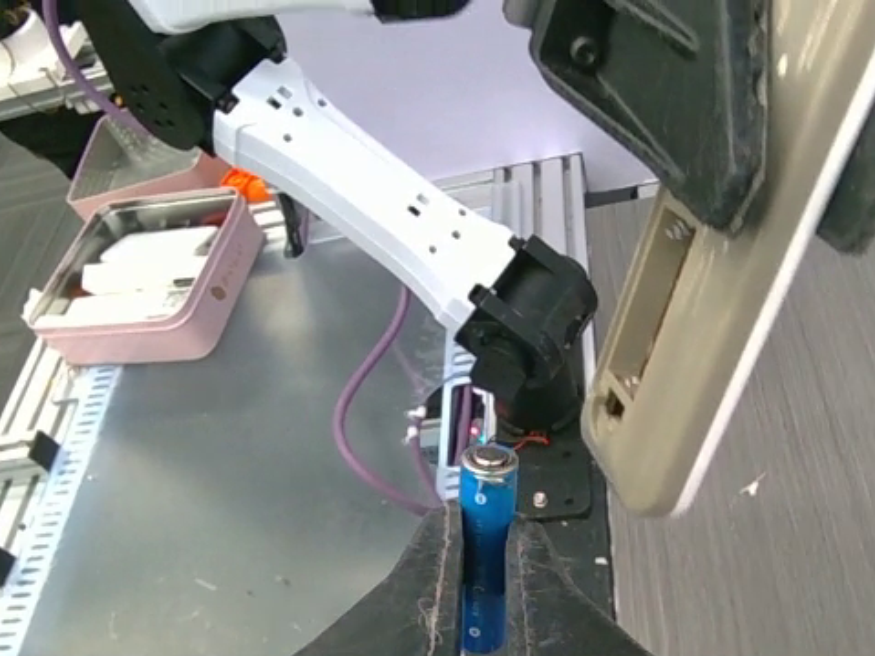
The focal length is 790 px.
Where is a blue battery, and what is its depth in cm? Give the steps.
Pixel: (490, 465)
Opposite edges: (480, 653), (490, 445)
Apparent size = √((490 - 480)² + (653 - 445)²) = 208 px
Real size ≈ 3.6 cm
Depth = focal length × real size / apparent size = 790 × 3.6 / 208 = 13.7 cm
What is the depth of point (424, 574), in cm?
10.8
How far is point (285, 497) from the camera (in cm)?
63.6
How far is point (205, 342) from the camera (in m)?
0.75
